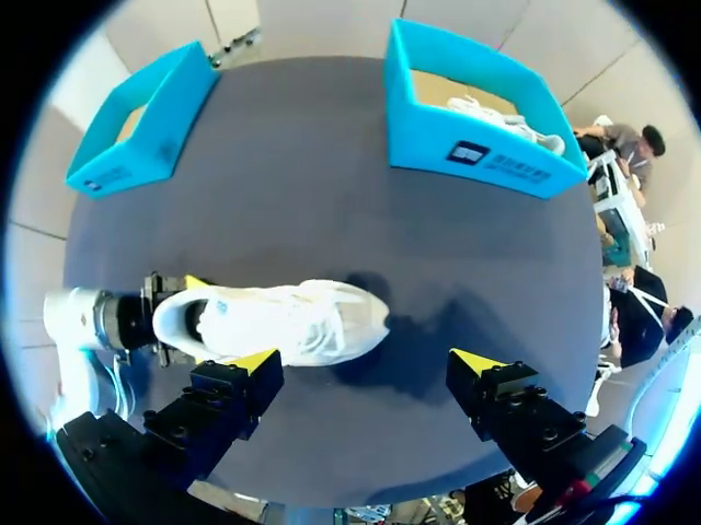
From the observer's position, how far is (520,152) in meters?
0.252

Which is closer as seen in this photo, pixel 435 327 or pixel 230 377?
pixel 230 377

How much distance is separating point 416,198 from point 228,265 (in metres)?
0.303

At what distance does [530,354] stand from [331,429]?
387 millimetres

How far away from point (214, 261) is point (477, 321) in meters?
0.420

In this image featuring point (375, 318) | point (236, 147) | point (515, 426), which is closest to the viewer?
point (515, 426)

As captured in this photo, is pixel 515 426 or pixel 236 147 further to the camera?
pixel 236 147

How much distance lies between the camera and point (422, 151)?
0.293m

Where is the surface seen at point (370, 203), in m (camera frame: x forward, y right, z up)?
(0.332, 0.008, 0.096)

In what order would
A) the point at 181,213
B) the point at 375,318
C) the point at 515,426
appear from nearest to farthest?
the point at 515,426 < the point at 375,318 < the point at 181,213

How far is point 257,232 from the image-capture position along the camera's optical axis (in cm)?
30.7

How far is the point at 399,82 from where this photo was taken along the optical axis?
0.794 feet

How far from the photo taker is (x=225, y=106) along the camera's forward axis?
319 millimetres

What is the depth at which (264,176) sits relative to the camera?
1.037 feet

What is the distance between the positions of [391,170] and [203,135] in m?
0.373

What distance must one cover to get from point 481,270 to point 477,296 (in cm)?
4.4

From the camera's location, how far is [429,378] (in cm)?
31.7

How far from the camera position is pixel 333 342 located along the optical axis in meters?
0.224

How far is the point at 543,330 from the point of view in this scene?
353 mm

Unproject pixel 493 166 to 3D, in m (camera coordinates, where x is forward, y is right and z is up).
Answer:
(0.306, 0.207, 0.166)

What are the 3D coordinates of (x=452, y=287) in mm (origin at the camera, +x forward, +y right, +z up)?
(335, 133, -27)

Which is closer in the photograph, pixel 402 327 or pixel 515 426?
pixel 515 426

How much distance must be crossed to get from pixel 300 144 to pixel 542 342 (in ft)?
1.923
